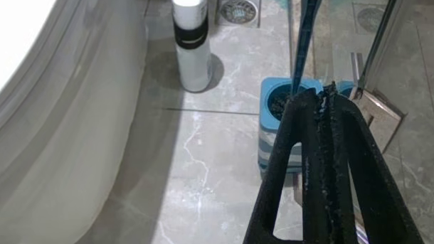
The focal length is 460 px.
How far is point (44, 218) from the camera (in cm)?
61.4
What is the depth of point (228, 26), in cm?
101.2
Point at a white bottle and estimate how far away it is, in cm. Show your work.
Location: (191, 36)
Endpoints: (172, 27), (208, 24)
Size in pixels = sqrt((208 - 172)^2 + (27 - 24)^2) = 36 px
Actual size ≈ 6.0 cm
Depth = focal length * actual size / size in pixels = 460 * 6.0 / 36 = 76.7 cm
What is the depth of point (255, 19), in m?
1.031
